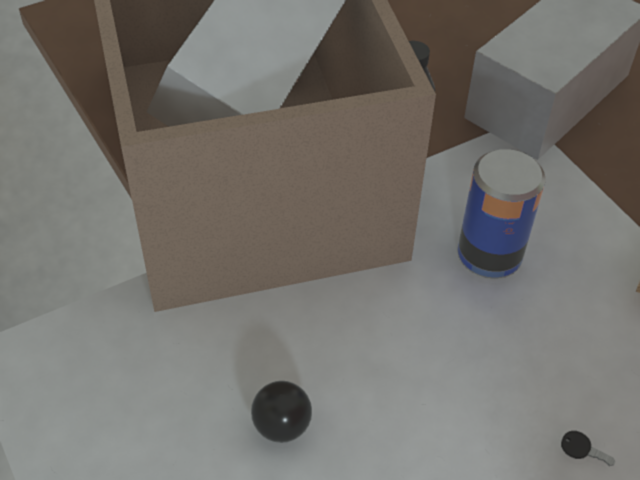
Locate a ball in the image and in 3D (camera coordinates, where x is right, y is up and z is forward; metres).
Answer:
(281, 411), at (-0.032, -0.142, 0.779)

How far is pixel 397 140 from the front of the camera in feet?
2.66

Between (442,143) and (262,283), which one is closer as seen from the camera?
(262,283)

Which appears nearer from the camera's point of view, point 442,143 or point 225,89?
point 225,89

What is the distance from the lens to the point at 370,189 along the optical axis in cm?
84.9

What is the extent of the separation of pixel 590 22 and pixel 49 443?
2.358ft

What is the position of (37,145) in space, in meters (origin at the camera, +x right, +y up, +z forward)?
(-0.634, 0.212, 2.108)

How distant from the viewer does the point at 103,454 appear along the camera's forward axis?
80.5 centimetres

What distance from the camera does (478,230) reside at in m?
0.89

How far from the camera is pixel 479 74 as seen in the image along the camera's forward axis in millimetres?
1029

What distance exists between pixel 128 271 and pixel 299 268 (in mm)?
1038

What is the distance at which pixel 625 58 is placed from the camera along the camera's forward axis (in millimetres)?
1093

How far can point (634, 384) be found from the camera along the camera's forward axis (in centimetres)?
85.9

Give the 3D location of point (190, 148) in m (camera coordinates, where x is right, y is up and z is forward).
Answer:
(-0.104, 0.073, 0.754)

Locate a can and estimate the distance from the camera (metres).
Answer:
(500,213), 0.858 metres

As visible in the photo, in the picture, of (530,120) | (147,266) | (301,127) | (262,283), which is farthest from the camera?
(530,120)

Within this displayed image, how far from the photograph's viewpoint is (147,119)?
1072 millimetres

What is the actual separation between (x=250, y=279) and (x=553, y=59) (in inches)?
15.93

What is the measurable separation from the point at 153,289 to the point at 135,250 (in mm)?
1065
